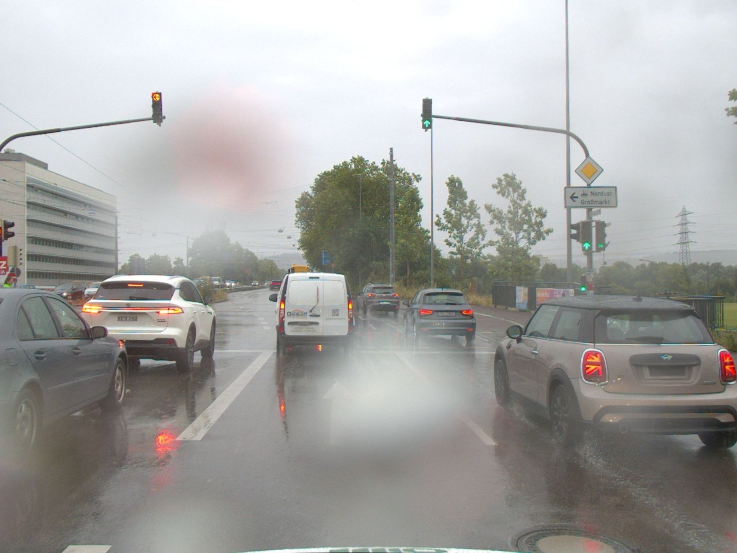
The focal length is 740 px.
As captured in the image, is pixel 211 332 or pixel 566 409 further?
pixel 211 332

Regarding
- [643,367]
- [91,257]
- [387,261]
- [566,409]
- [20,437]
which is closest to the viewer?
[20,437]

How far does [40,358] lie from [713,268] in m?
19.0

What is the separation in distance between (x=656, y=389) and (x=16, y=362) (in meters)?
5.46

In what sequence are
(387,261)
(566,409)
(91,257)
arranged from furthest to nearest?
1. (387,261)
2. (91,257)
3. (566,409)

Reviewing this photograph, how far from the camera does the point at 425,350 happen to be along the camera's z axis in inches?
780

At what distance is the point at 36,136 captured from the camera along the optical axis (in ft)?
68.8

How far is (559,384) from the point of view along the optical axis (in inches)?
294

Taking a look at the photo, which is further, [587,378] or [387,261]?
[387,261]

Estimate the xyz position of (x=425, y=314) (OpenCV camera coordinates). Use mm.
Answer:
(1512, 977, 19929)

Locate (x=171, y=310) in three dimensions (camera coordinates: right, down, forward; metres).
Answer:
(-3.33, 0.54, 12.45)

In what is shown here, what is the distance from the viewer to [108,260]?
1229 centimetres

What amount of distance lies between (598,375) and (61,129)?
1850 centimetres

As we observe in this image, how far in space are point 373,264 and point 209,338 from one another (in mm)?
56376

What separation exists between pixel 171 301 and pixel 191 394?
60.4 inches

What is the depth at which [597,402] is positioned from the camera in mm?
6682

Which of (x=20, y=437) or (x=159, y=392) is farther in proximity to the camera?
(x=159, y=392)

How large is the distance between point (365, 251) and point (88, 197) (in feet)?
210

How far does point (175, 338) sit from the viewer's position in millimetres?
12454

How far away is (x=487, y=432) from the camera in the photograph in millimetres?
8027

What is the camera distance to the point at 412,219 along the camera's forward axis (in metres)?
61.0

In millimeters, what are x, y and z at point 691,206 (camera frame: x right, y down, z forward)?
(8971, -1869, 20920)

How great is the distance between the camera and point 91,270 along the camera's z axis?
12175 mm
